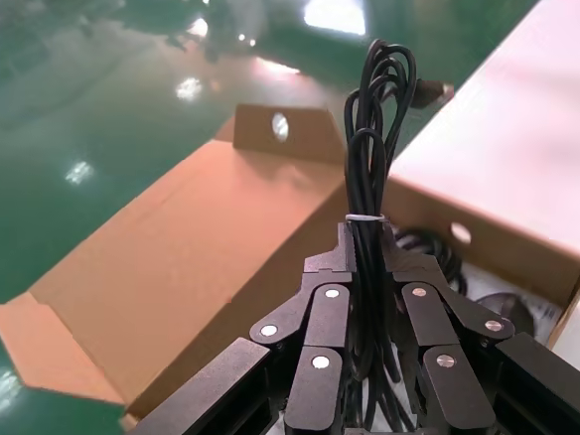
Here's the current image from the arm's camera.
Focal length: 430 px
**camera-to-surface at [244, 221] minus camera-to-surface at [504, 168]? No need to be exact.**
-56 millimeters

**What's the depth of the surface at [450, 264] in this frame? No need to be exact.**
301 millimeters

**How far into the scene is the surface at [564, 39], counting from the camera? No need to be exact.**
480 millimeters

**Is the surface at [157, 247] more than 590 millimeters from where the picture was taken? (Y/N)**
N

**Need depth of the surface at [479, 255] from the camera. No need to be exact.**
304 millimeters

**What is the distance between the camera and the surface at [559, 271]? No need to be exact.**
262 millimeters

